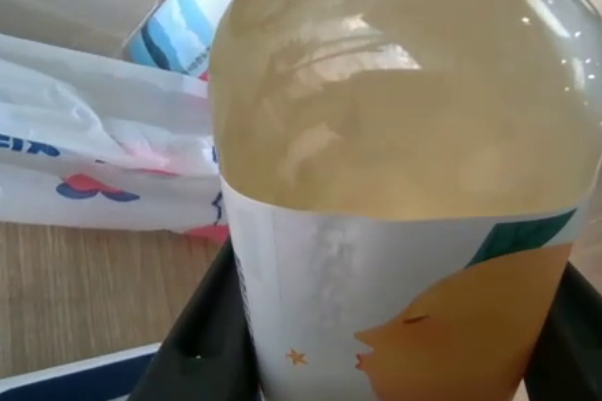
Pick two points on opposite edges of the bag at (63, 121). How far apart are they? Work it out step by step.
True span ≈ 7.0 cm
Edge pixels: (55, 224), (70, 51)
Span in pixels = sqrt((70 - 55)^2 + (224 - 51)^2) = 174 px
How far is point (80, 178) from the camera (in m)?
0.179
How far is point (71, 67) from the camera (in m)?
0.167
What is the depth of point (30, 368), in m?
0.178
